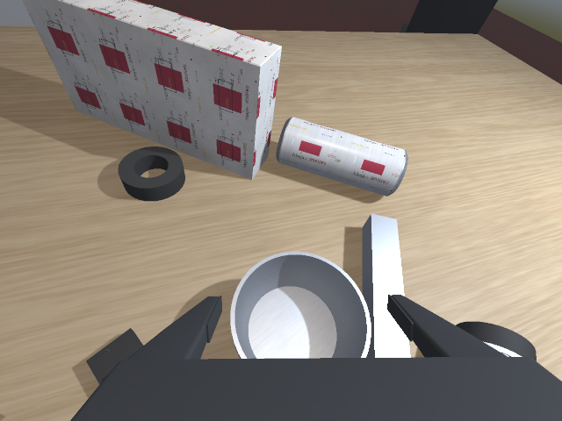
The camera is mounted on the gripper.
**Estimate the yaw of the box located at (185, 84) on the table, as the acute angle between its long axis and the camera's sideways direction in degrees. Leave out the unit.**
22

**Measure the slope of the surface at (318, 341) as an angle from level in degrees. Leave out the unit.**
0

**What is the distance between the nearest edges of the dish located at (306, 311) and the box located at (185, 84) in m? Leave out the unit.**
0.115

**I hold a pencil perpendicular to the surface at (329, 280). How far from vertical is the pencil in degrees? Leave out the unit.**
77

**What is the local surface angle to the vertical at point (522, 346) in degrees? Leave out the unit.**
81

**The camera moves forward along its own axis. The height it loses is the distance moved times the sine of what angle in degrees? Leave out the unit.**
51

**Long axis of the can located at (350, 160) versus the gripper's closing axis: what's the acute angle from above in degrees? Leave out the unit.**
17

